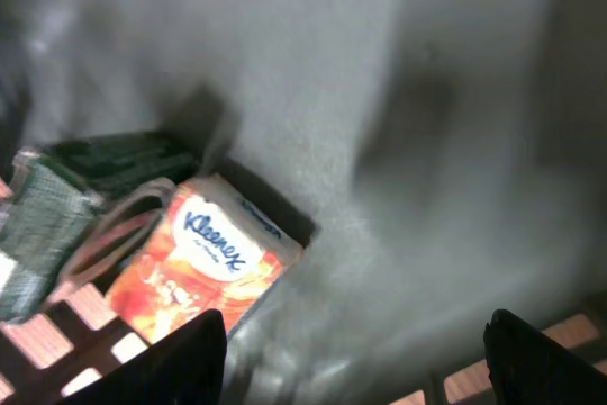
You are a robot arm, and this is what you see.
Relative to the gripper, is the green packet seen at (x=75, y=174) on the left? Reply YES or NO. YES
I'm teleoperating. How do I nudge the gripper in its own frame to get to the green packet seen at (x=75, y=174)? left 7.9cm; up 3.4cm; forward 2.6cm
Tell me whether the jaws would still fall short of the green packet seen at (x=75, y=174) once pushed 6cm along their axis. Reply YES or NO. NO
